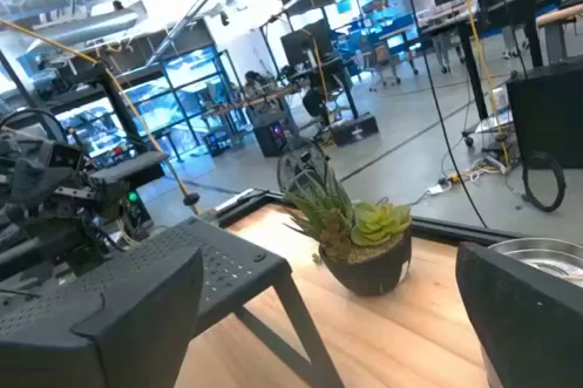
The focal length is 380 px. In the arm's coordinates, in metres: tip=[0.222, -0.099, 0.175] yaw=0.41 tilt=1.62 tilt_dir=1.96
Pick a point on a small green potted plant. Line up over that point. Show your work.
Small green potted plant: pixel (359, 231)
Going straight down, the gripper lands: below the image
Gap right in the image: about 0.016 m
Gap up in the image: about 0.268 m
Image right, in the arm's axes = (cos(yaw), sin(yaw)) = (cos(0.41), sin(0.41)) = (0.917, 0.399)
Image up, in the arm's axes = (-sin(yaw), cos(yaw)) = (-0.399, 0.917)
Move = gap right * image right + gap up * image up = 0.016 * (0.917, 0.399) + 0.268 * (-0.399, 0.917) = (-0.092, 0.252) m
Target = tip + move = (0.222, -0.099) + (-0.092, 0.252) = (0.130, 0.153) m
Distance to move = sqrt((-0.092)^2 + 0.252^2) = 0.268 m
Already lined up (within 0.02 m)? 0.268 >= 0.02, so no
